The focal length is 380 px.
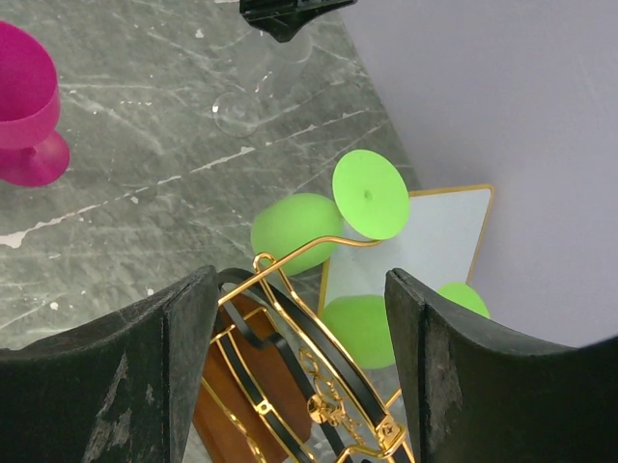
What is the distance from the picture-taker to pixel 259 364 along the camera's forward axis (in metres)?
0.476

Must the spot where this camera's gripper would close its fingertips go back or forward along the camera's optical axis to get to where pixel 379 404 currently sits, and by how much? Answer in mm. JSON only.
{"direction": "forward", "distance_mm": 80}

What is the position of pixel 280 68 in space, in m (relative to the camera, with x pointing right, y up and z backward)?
(-0.056, 0.249, -0.589)

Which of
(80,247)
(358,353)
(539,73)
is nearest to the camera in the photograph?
(358,353)

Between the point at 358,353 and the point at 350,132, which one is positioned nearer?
the point at 358,353

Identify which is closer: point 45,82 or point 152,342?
point 152,342

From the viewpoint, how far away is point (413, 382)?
0.335 ft

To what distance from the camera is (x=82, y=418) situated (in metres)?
0.062

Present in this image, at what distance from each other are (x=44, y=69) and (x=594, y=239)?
0.629 metres

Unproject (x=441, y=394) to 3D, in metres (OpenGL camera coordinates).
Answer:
(0.026, -0.035, -0.079)

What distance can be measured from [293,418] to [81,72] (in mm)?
501

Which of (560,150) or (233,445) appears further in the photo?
(560,150)

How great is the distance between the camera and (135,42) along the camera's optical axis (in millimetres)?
489

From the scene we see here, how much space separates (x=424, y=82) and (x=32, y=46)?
506 mm

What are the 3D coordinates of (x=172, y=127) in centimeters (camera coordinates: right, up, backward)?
(-18.7, 13.1, -49.1)

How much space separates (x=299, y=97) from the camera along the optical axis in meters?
0.596

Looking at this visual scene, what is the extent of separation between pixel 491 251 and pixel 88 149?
1.974ft

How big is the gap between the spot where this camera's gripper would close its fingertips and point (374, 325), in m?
0.238

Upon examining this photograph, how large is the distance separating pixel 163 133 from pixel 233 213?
0.135 metres

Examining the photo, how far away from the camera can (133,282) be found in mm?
437

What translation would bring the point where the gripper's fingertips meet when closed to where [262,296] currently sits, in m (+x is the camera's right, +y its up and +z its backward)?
(-0.032, -0.028, -0.099)

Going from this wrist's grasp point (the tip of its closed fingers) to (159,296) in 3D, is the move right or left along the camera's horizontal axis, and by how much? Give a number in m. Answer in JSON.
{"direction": "left", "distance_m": 0.044}

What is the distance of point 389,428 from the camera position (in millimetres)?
228

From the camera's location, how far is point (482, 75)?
0.525m

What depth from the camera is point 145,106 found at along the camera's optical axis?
480mm

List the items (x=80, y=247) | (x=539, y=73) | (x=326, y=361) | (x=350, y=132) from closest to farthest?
(x=326, y=361) → (x=80, y=247) → (x=539, y=73) → (x=350, y=132)

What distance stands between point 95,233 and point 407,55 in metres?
0.518
